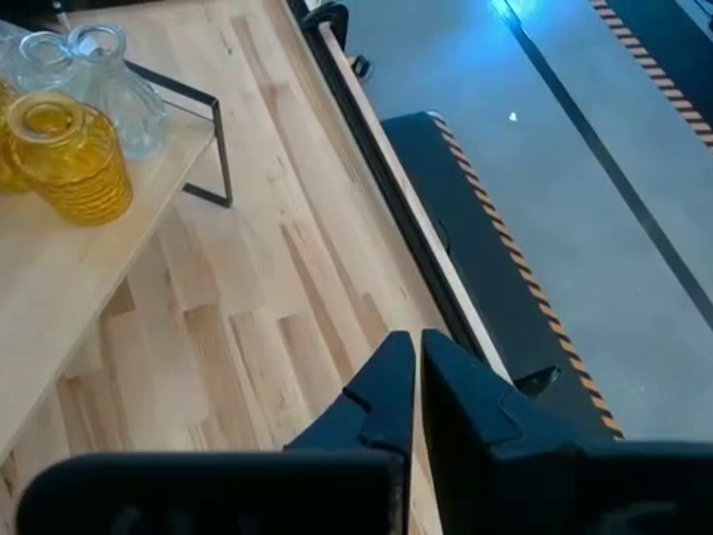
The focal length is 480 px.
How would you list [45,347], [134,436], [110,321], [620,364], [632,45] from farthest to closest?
[632,45] → [620,364] → [110,321] → [134,436] → [45,347]

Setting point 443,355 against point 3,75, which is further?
point 3,75

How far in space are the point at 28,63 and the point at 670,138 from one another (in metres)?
2.288

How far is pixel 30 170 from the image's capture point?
1.082ft

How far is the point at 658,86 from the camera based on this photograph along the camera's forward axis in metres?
2.103

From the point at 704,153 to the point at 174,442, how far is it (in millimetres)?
2321

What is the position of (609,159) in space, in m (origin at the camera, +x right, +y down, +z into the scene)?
(1.007, -0.428, 1.883)

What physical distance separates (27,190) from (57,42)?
0.121 meters

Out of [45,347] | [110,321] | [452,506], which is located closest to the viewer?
[452,506]

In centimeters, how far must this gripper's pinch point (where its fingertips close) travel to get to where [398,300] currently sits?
46.6

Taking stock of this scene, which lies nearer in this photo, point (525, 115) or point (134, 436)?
point (134, 436)

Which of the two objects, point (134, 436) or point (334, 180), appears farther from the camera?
point (334, 180)

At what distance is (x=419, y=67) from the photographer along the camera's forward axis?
6.349ft

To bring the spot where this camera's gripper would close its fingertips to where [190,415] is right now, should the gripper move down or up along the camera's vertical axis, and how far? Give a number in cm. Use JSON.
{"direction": "down", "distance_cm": 13.0}

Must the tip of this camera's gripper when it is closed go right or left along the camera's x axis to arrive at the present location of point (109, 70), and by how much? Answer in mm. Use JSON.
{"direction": "left", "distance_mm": 190}

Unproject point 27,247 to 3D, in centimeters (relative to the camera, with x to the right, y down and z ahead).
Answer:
(-25.9, -1.6, 38.5)

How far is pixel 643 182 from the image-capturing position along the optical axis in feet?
6.108

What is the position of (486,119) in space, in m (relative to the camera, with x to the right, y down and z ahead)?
(0.509, -0.577, 1.871)

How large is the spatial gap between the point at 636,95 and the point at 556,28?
1.543 feet

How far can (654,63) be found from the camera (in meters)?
2.155

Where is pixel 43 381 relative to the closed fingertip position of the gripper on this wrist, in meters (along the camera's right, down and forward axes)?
(-0.236, 0.062, 0.238)

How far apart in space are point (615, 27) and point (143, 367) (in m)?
2.567

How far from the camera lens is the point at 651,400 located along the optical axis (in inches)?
58.45

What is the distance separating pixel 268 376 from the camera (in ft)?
1.694

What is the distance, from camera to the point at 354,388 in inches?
2.99

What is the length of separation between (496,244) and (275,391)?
125.4 cm

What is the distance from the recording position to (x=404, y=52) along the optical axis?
6.416 ft
